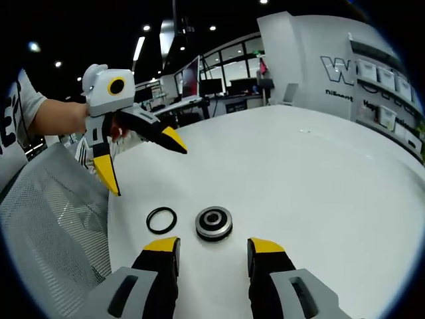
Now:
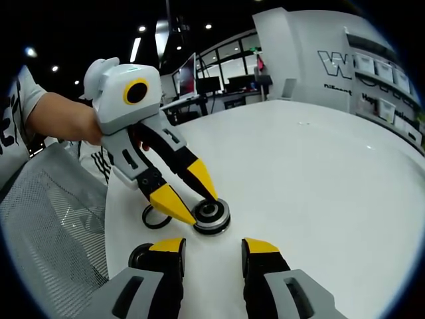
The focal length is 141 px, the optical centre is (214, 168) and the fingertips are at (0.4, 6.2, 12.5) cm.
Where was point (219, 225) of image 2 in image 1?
[222, 233]
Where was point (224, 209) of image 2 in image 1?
[227, 218]
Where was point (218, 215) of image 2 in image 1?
[221, 224]
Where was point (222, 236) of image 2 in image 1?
[225, 243]
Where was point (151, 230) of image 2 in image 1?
[155, 235]
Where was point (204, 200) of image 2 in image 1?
[208, 208]
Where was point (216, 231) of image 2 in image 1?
[219, 238]
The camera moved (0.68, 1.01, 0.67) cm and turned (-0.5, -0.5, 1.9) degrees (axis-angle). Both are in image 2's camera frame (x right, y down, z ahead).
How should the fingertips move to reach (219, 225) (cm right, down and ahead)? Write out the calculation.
Match in image 1: (222, 233)
Lens distortion: small
Without the rotation = (222, 233) rotated by (0.5, 0.5, -1.9) degrees = (225, 231)
Shift in x = 225 − 219 = 6 px, too small to triangulate
Depth by eye ≈ 12.8 cm
Right of the camera ≈ 0.5 cm
Down from the camera ≈ 5.5 cm
From the fingertips = (right, down, depth) − fingertips = (0.5, 5.5, 12.8) − (0.4, 6.2, 12.5) = (0.1, -0.7, 0.3) cm
Between the fingers? yes
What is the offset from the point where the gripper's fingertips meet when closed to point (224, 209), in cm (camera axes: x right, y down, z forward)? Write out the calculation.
Match in image 1: (227, 218)
Lens distortion: small
Without the rotation = (227, 218) rotated by (0.5, 0.5, -1.9) degrees = (230, 216)
Shift in y = 216 − 209 = 7 px, too small to triangulate
Depth by eye ≈ 14.1 cm
Right of the camera = (x − centre x) × depth ÷ focal length = (224 − 214) × 14.1 ÷ 141 = 1.0 cm
Down from the camera = (y − centre y) × depth ÷ focal length = (209 − 168) × 14.1 ÷ 141 = 4.1 cm
From the fingertips = (right, down, depth) − fingertips = (1.0, 4.1, 14.1) − (0.4, 6.2, 12.5) = (0.6, -2.1, 1.6) cm
Between the fingers? no
